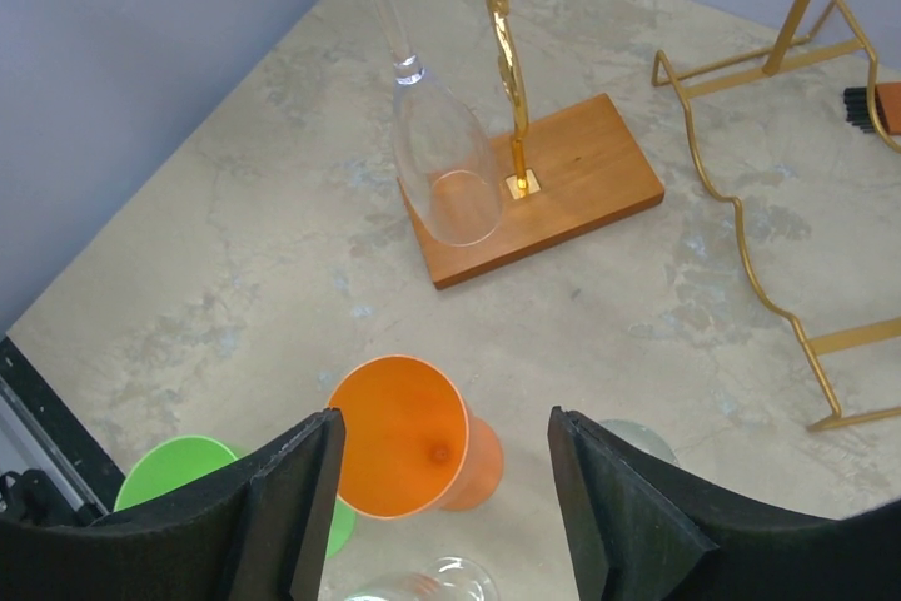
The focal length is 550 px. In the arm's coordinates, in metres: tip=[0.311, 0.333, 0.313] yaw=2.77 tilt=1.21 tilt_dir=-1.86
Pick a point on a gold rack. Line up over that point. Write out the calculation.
Gold rack: pixel (817, 344)
Where the gripper would land: (533, 526)
Gap right in the picture: about 0.205 m
Gap up in the picture: about 0.102 m
Picture right, in the arm's axes = (cos(yaw), sin(yaw)) = (cos(2.77), sin(2.77)) = (-0.932, 0.363)
Picture up, in the arm's axes = (-sin(yaw), cos(yaw)) = (-0.363, -0.932)
Move = gap right * picture right + gap up * picture up = 0.205 * (-0.932, 0.363) + 0.102 * (-0.363, -0.932) = (-0.228, -0.021) m
New position = tip + move = (0.311, 0.333) + (-0.228, -0.021) = (0.083, 0.312) m
Length of the move = sqrt((-0.228)^2 + (-0.021)^2) = 0.229 m
Lined up before the move (within 0.02 m)? 0.229 >= 0.02, so no
